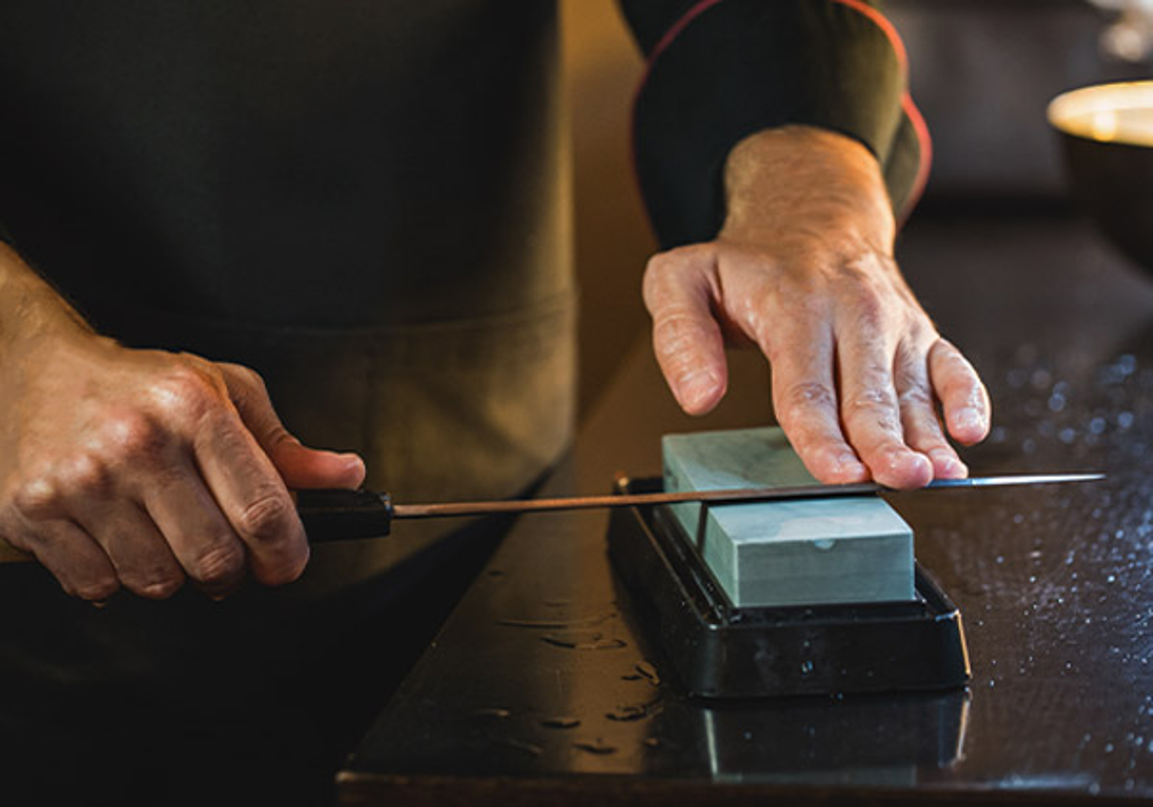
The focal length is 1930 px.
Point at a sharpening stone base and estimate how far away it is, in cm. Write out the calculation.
Position in the image: (777, 633)
Edge pixels: (619, 575), (965, 679)
Size in pixels = √((965 − 619)² + (679 − 575)²) = 361 px
Real size ≈ 11.5 cm
Distance from the camera = focal length × real size / size in pixels = 1930 × 11.5 / 361 = 61.5 cm
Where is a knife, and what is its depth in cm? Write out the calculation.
Position in the image: (383, 508)
Edge pixels: (302, 513), (1098, 479)
Size in pixels = √((1098 − 302)² + (513 − 479)²) = 797 px
Real size ≈ 27.5 cm
Distance from the camera = focal length × real size / size in pixels = 1930 × 27.5 / 797 = 66.6 cm
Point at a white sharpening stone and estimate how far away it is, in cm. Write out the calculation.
Position in the image: (785, 527)
Edge pixels: (662, 450), (913, 596)
Size in pixels = √((913 − 662)² + (596 − 450)²) = 290 px
Real size ≈ 9.3 cm
Distance from the camera = focal length × real size / size in pixels = 1930 × 9.3 / 290 = 61.9 cm
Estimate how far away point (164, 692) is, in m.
0.818
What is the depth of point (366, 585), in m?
0.841
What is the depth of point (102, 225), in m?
0.819
